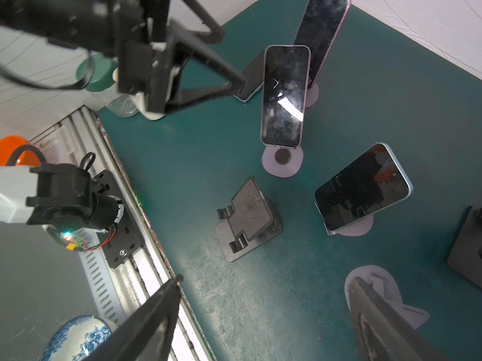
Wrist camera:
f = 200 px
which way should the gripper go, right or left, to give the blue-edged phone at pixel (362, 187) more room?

left

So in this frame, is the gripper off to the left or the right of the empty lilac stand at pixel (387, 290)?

left

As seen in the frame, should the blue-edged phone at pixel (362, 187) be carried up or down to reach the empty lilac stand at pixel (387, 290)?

down

